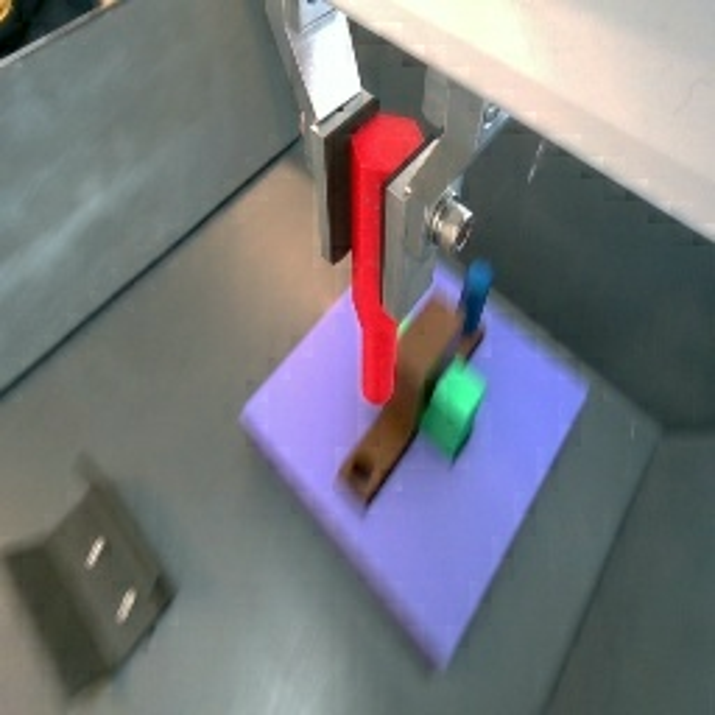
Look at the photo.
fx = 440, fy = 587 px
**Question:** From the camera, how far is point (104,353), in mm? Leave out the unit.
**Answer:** 487

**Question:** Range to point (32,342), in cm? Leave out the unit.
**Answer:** 47.4

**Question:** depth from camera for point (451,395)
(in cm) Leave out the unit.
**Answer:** 34.1

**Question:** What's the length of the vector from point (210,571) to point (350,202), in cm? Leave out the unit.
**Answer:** 33.1

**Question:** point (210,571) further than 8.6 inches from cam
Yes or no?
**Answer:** yes

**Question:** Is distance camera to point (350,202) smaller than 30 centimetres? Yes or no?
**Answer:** yes

